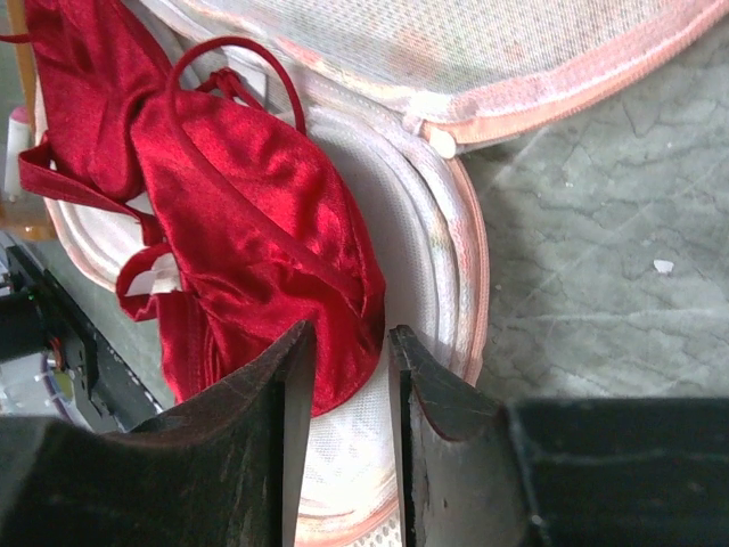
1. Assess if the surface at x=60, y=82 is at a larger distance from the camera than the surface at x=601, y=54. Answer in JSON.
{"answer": true}
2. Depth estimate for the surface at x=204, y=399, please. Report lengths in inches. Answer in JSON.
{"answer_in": 3.4}
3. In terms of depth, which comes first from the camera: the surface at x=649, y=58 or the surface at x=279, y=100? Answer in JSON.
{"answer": "surface at x=649, y=58"}
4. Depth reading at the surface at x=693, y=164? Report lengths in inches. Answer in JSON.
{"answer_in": 4.6}
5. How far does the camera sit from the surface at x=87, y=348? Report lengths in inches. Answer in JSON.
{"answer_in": 17.0}
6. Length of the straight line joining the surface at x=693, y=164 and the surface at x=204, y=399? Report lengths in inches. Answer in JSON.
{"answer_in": 4.8}
